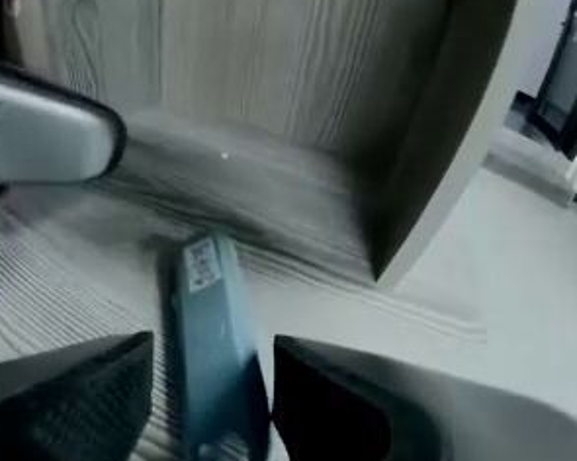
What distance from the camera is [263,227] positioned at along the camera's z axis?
0.178m

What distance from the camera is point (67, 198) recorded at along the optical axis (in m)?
0.152

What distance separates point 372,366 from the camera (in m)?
0.077

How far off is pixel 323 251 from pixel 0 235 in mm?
189

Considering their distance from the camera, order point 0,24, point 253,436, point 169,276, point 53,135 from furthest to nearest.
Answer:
point 0,24 → point 169,276 → point 253,436 → point 53,135

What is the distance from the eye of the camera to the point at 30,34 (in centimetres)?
26.1

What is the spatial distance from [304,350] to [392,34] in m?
0.217

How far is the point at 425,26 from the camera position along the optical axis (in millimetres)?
180

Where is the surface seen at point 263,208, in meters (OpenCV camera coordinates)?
(-0.016, -0.014, 0.191)

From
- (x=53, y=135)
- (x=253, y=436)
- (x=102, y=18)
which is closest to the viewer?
(x=53, y=135)

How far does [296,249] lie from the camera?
172 mm

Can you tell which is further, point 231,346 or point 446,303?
point 446,303

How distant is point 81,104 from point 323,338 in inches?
5.24

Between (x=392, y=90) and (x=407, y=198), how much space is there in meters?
0.101

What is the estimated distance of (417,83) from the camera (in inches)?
8.11

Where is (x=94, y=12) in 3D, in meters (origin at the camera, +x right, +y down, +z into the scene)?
(-0.138, -0.164, 0.153)

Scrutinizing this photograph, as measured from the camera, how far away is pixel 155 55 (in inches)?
9.45

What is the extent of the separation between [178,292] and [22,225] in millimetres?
108

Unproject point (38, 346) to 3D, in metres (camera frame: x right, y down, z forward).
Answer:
(-0.099, 0.052, 0.091)

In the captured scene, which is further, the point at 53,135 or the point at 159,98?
the point at 159,98

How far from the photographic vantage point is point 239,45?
0.225m

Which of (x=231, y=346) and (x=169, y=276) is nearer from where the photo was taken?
(x=231, y=346)

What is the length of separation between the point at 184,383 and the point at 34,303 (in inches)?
3.09
